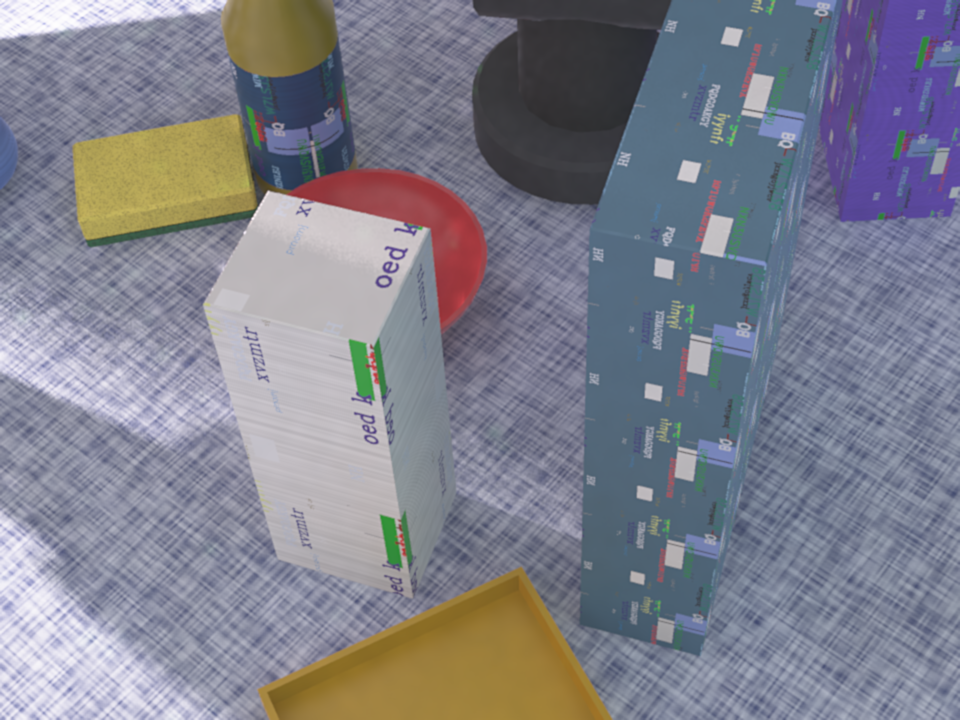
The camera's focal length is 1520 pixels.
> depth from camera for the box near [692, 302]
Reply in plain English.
Approximately 20.6 inches.
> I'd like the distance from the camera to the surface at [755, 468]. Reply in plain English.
It's roughly 31.1 inches from the lens.
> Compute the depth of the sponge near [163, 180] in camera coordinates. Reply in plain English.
35.3 inches from the camera.
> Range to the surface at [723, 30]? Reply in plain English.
It's roughly 22.3 inches from the lens.
